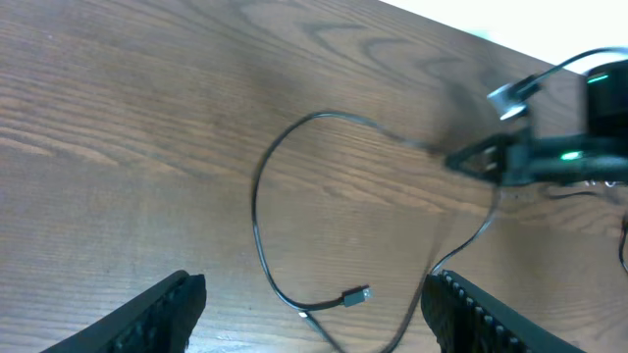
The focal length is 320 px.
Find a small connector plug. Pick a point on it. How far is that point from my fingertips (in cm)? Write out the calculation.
Where the fingertips would meet: at (313, 289), depth ≈ 9.5 cm
Small connector plug: at (356, 295), depth ≈ 40.3 cm
Forward = object depth - fingertip depth = 40.3 - 9.5 = 30.8 cm
Right of the fingertips ≈ 5.2 cm
Down from the fingertips ≈ 11.7 cm
Total distance = √(forward² + right² + down²) = √(30.8² + 5.2² + 11.7²) = 33.4 cm
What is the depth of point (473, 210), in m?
0.50
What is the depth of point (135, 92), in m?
0.37
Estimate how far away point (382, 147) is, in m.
0.47
